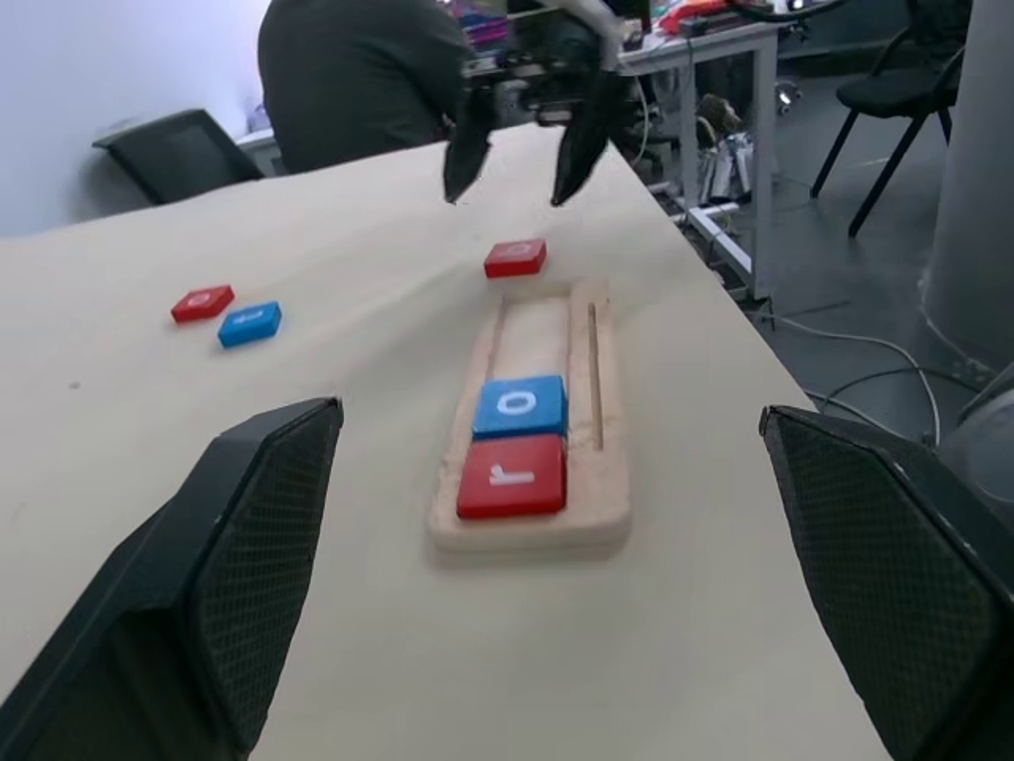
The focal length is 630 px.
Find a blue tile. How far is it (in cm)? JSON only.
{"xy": [526, 405], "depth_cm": 21.1}
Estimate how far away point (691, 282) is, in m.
0.294
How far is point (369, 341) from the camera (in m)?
0.309
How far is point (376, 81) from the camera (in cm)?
91.6
